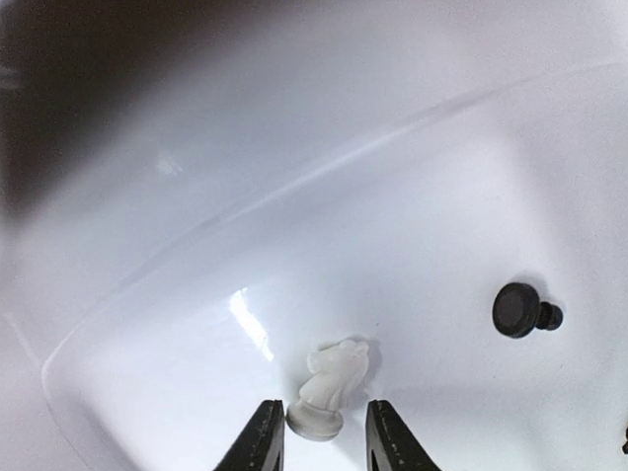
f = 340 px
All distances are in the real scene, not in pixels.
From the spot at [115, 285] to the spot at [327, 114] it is 0.084 metres.
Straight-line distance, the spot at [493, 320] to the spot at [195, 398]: 0.102 metres.
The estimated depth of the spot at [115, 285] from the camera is 0.096 metres.
